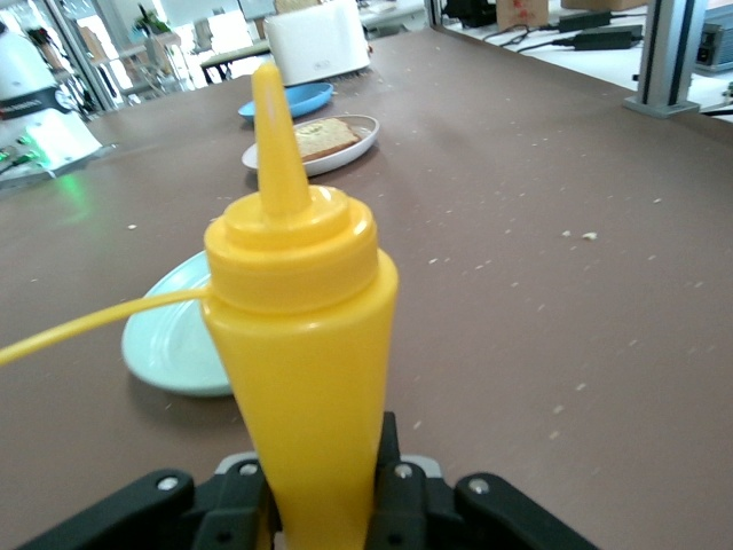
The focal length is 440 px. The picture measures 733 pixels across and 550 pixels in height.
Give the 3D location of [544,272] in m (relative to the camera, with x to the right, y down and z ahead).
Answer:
(0.127, -0.003, 0.321)

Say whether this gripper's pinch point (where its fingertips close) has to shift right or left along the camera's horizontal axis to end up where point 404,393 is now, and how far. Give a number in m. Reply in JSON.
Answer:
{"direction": "right", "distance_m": 0.032}

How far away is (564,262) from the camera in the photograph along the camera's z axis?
32.5cm

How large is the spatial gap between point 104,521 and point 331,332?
67mm

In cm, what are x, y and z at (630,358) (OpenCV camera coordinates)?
(14.5, 4.5, 24.4)

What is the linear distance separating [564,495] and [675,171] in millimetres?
340

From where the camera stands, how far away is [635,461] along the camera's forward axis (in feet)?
0.653

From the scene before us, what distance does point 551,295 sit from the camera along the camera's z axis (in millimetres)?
300

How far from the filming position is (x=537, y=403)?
0.768 feet

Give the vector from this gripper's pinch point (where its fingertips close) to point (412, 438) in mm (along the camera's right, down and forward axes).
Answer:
(34, 25, 70)

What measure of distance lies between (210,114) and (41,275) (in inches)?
27.68

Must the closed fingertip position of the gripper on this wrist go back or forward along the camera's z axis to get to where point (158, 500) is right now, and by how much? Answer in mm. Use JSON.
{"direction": "back", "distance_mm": 61}

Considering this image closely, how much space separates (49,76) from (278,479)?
3.684 ft

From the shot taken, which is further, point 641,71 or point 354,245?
point 641,71

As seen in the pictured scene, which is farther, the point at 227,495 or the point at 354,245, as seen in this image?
the point at 227,495

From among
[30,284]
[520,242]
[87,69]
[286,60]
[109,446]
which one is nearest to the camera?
[109,446]

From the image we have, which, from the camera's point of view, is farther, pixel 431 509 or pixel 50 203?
pixel 50 203

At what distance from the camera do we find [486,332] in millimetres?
284

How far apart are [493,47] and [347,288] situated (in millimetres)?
1104

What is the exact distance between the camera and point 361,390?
0.096 metres

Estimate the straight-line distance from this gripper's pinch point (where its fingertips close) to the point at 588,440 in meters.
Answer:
0.127

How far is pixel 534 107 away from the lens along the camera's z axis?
2.036 ft

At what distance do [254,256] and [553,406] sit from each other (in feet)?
0.669

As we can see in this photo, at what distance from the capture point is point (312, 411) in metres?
0.094

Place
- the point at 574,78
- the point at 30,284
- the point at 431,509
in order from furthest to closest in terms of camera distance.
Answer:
the point at 574,78 → the point at 30,284 → the point at 431,509

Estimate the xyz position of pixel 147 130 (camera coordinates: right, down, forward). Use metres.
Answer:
(-0.553, -0.366, 1.096)

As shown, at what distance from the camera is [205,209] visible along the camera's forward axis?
57.1 centimetres
